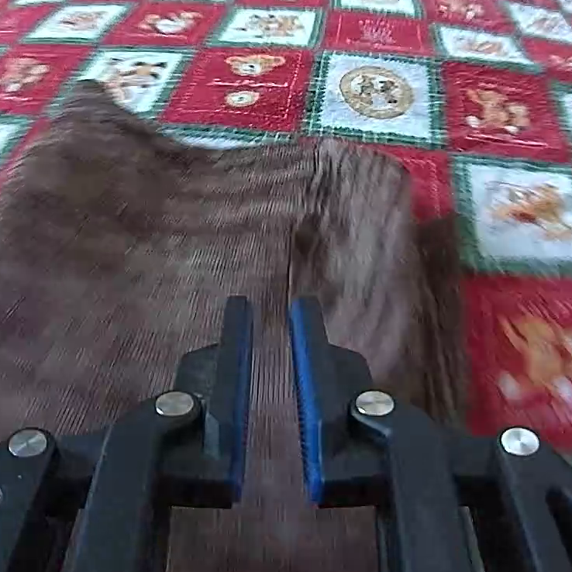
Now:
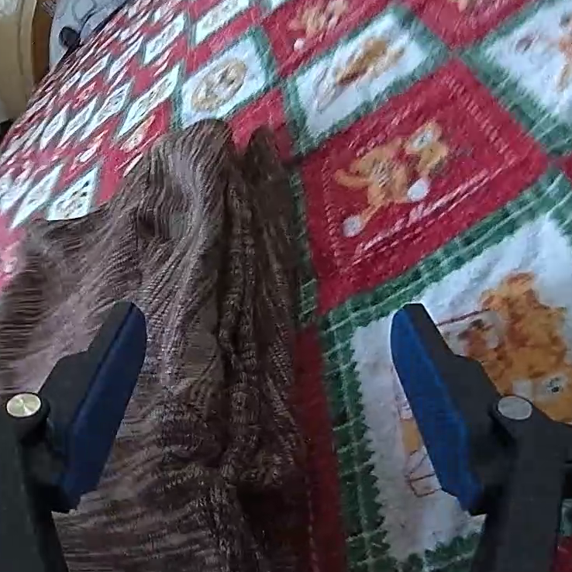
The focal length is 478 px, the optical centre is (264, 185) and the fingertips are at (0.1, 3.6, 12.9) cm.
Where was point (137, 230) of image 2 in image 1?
[290, 247]
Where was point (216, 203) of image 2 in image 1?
[412, 290]
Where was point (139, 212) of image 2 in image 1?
[297, 228]
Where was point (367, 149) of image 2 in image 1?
[531, 313]
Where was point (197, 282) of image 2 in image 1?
[397, 378]
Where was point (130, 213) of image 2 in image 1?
[282, 219]
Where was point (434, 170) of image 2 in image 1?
out of view
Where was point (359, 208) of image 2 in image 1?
[517, 372]
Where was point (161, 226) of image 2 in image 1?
[317, 256]
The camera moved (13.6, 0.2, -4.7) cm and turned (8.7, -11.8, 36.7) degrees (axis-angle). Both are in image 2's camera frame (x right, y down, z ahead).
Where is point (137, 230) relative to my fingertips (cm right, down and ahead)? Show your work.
Match in image 1: (290, 247)
Lens distortion: small
Corrected for the turn = (290, 247) rotated by (-8.7, 11.8, -36.7) degrees = (445, 260)
Disparity in x = 445 - 137 = 308 px
Pixels from centre = 445 - 264 = 181 px
Depth = (focal length · move right - pixels from centre · move ahead) / disparity = (478 · 13.6 - 181 · (-4.7)) / 308 = (6500.8 - (-850.7)) / 308 = 7351.5 / 308 = 23.9 cm
Right of the camera ≈ -6.5 cm
Down from the camera ≈ 2.3 cm
Offset = (right, down, depth) - fingertips = (-6.5, 2.3, 23.9) - (0.1, 3.6, 12.9) = (-6.6, -1.3, 11.0) cm
Would the fingertips close on that exact spot? no
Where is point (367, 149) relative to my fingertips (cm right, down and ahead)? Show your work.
Match in image 1: (531, 313)
Lens distortion: too large to triangulate
Depth ≈ 20.4 cm
Right of the camera = (x - centre x) · depth / focal length = (367 - 264) · 20.4 / 478 = 4.4 cm
Down from the camera = (y - centre y) · depth / focal length = (149 - 185) · 20.4 / 478 = -1.5 cm
Offset = (right, down, depth) - fingertips = (4.4, -1.5, 20.4) - (0.1, 3.6, 12.9) = (4.3, -5.1, 7.5) cm
Would the fingertips close on that exact spot? no
